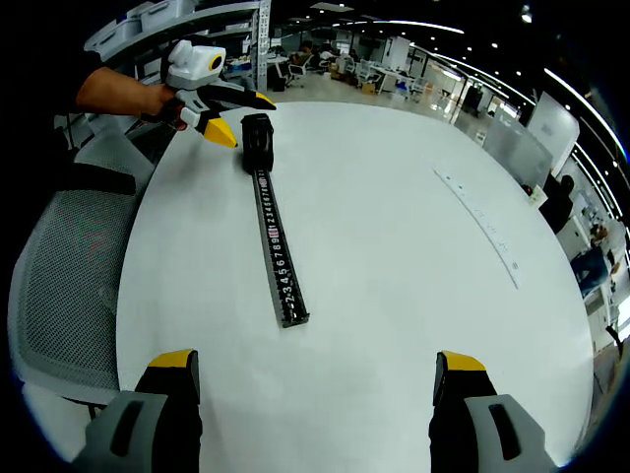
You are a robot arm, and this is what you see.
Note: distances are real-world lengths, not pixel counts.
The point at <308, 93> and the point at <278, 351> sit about 3.964 meters from each other.
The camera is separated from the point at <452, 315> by 0.200 meters.
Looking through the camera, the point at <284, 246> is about 0.217 meters away.
